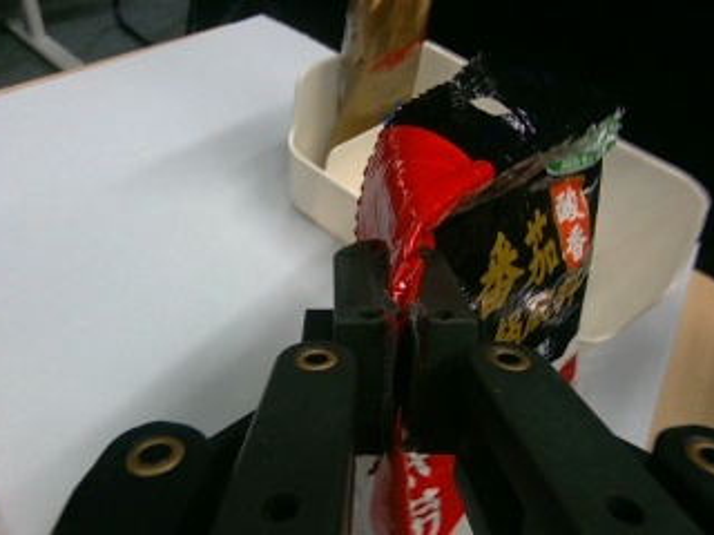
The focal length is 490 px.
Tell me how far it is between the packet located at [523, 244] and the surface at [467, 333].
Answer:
Approximately 8.5 centimetres
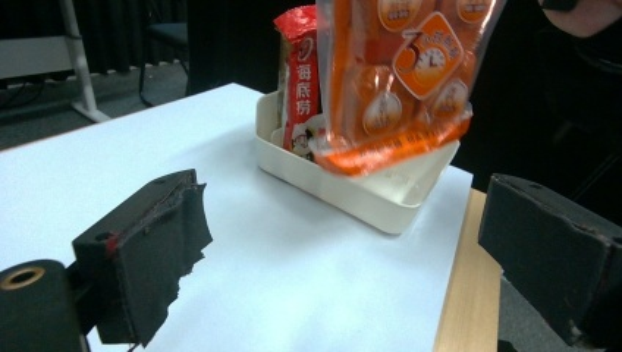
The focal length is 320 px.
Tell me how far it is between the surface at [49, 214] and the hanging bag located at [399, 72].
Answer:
Approximately 34.8 centimetres
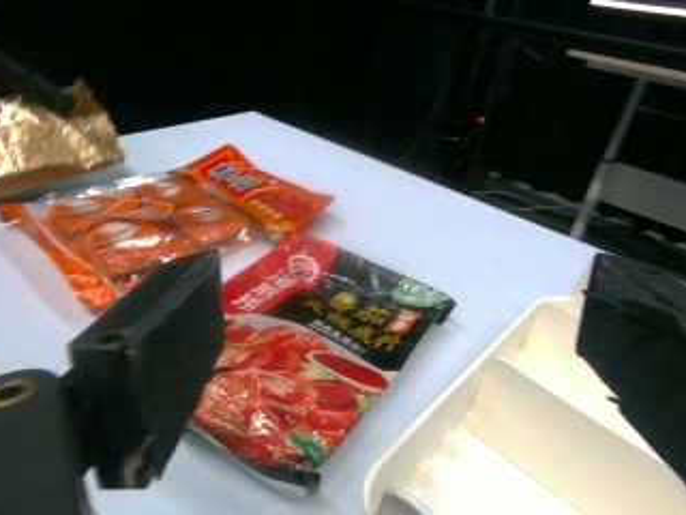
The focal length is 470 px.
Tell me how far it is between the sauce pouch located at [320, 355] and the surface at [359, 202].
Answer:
Approximately 28.8 centimetres
